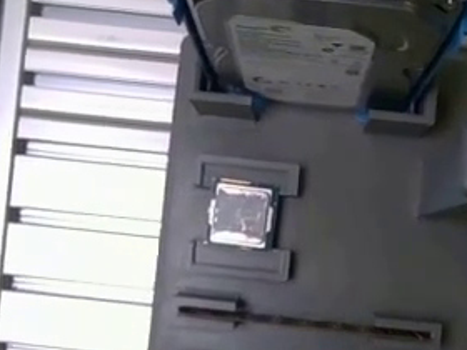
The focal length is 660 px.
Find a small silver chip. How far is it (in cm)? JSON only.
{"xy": [242, 214], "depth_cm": 35.8}
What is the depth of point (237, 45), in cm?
27.9
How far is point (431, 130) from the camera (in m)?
0.37
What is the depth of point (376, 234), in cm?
36.9
